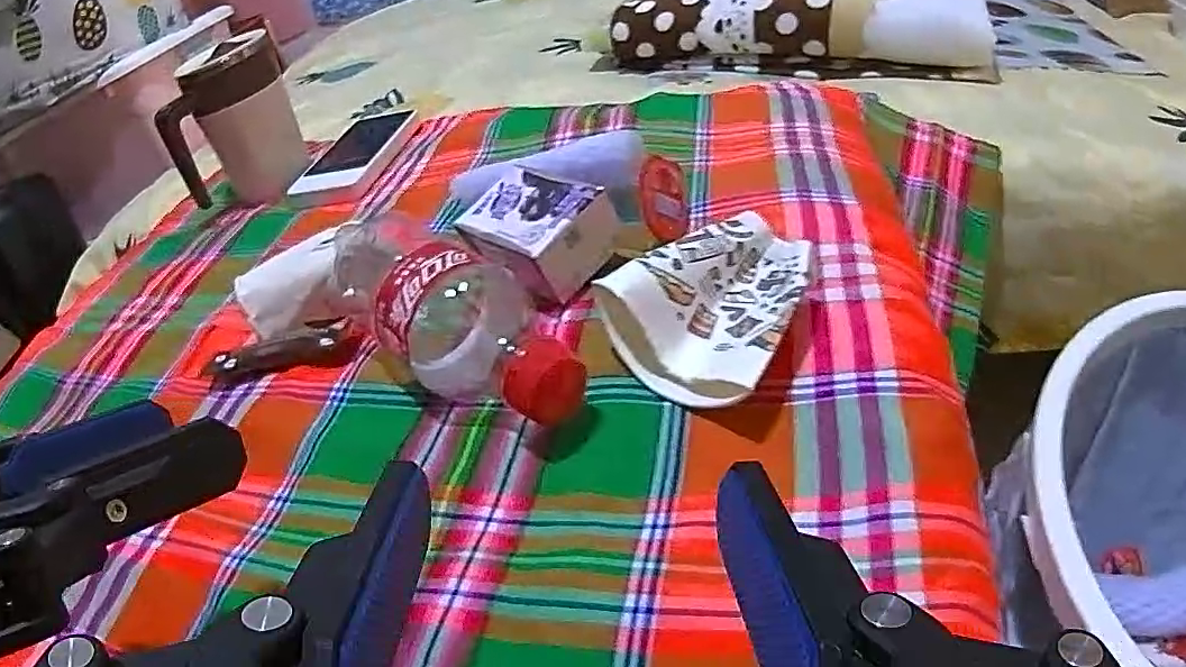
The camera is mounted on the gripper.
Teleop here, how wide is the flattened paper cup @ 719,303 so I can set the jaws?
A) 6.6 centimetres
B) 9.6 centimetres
A)
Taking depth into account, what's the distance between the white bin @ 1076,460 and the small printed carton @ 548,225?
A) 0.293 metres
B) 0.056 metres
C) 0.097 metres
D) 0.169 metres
A)
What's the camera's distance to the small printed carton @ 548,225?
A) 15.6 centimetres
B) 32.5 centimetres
B)
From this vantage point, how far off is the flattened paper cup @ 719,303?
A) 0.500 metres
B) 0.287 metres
B)
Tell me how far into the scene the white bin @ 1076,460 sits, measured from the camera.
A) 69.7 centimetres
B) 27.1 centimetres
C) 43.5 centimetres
B)
